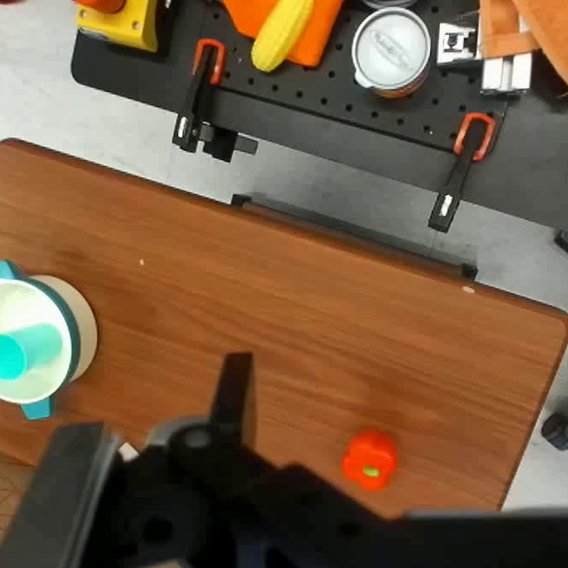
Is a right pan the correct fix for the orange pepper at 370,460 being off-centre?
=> Yes
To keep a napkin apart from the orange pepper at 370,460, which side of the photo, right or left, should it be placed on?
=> Left
